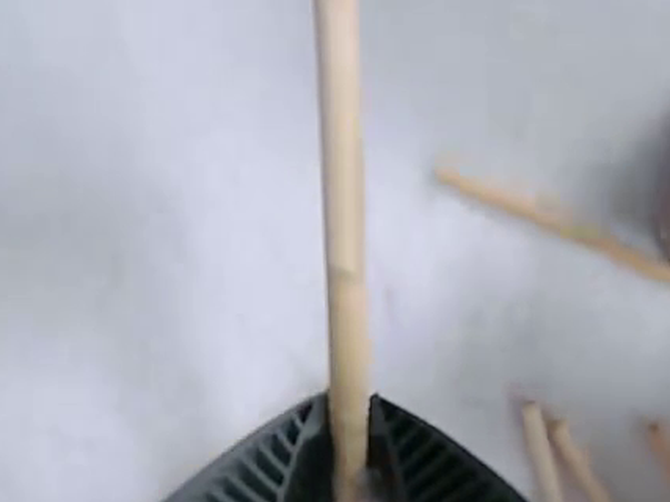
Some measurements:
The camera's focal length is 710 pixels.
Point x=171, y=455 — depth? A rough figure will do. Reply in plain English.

About 9 in from the camera.

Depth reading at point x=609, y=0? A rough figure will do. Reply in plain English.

Around 8 in.

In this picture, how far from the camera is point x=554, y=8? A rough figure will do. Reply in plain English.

About 8 in.

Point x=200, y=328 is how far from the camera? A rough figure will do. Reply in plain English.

The camera is 9 in from point x=200, y=328.

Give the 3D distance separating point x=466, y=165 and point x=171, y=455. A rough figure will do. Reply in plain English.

Best guess: 5 in.

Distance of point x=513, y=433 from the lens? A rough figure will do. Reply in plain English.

Roughly 8 in from the viewpoint.

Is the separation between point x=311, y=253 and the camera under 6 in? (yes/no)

no

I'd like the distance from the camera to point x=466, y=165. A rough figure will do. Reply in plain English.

Depth: 8 in.

